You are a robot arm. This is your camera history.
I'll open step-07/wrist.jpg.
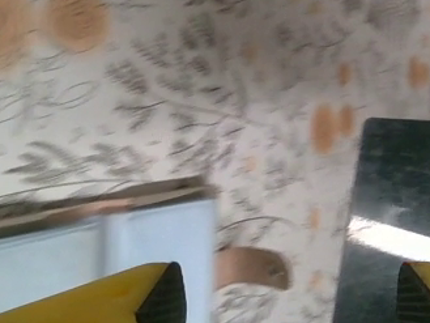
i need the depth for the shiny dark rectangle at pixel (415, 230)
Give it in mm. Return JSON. {"result_mm": 165}
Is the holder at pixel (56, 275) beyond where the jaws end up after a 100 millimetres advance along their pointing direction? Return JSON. {"result": false}
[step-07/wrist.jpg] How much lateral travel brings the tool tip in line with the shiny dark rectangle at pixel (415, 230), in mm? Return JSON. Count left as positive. {"left_mm": -41}
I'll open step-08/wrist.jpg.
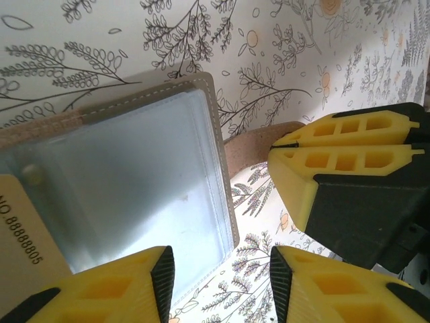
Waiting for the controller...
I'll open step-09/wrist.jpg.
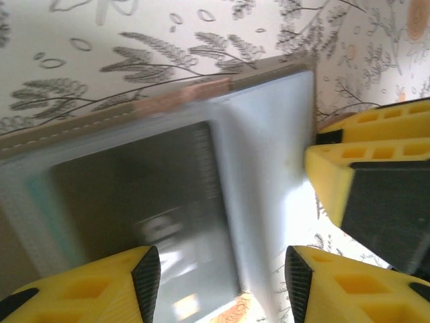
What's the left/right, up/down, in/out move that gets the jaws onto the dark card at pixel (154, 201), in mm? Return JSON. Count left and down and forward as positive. {"left_mm": 26, "down_mm": -15, "forward_mm": 13}
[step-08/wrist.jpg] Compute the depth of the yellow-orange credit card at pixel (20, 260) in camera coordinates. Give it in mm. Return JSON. {"result_mm": 79}
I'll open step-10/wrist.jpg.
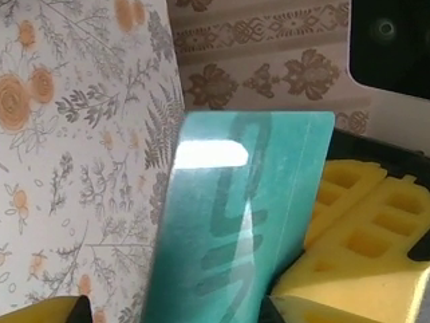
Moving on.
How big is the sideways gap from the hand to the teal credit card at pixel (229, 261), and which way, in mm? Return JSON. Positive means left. {"left_mm": -10}
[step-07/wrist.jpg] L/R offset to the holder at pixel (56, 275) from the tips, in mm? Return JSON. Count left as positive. {"left_mm": 88}
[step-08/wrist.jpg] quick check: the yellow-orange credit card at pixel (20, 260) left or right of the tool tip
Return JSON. {"result": "left"}
